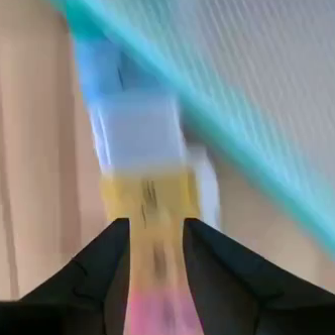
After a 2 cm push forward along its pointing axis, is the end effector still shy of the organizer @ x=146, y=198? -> yep
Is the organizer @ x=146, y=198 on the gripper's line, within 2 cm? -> yep
